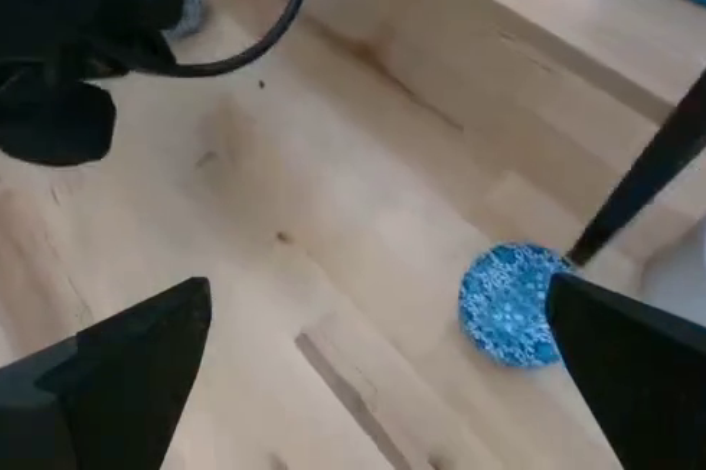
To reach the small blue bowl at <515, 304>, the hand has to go right.
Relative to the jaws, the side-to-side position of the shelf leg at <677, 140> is 98 millimetres right.
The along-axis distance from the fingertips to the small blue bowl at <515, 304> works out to 104 millimetres.
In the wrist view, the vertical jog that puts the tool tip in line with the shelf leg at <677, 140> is 26 millimetres up.
